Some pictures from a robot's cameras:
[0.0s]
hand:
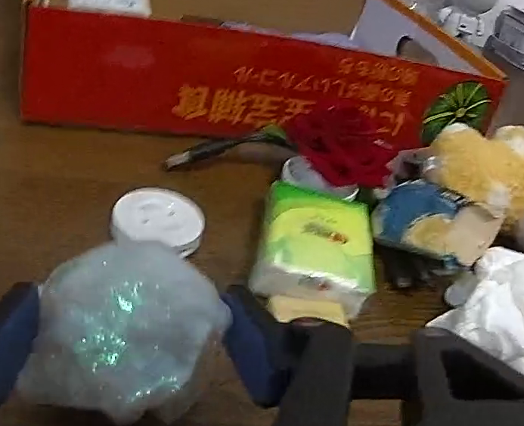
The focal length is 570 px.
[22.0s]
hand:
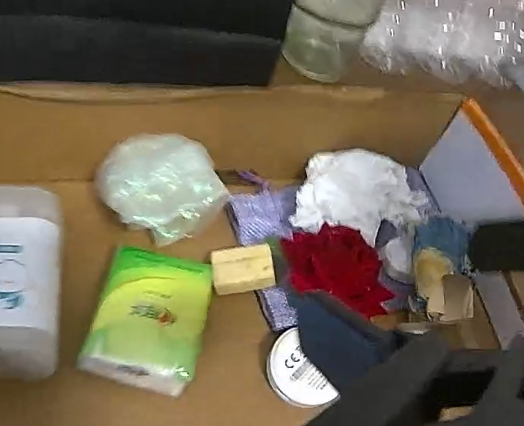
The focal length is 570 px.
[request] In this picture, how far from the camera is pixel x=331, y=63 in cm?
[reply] 43.7 cm.
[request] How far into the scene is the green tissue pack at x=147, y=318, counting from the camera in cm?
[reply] 24.6 cm.
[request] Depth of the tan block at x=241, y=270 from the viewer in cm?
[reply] 28.6 cm.
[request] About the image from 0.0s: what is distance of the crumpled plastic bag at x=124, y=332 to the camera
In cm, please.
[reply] 13.2 cm.
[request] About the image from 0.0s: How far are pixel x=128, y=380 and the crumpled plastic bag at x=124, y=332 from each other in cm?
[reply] 1.2 cm.
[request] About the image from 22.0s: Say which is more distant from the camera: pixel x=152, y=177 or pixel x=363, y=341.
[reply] Pixel x=152, y=177.
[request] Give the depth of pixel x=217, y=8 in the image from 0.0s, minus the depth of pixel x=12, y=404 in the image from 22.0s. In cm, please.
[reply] 27.7 cm.
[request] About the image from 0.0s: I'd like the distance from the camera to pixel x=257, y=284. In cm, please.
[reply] 23.0 cm.
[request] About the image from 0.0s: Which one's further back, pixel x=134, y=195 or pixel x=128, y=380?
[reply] Pixel x=134, y=195.
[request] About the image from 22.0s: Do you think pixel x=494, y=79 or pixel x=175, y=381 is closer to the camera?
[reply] Pixel x=175, y=381.
